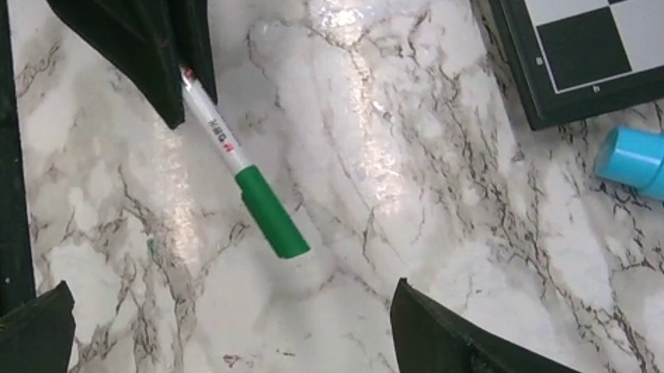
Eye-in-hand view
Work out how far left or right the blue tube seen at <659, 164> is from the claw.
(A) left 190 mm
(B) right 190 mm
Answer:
(B) right 190 mm
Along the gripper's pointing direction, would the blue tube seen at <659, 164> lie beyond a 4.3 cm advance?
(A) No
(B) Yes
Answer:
(B) Yes
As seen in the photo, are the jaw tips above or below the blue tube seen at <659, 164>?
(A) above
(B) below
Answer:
(B) below
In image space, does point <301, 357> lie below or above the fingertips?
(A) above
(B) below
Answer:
(B) below
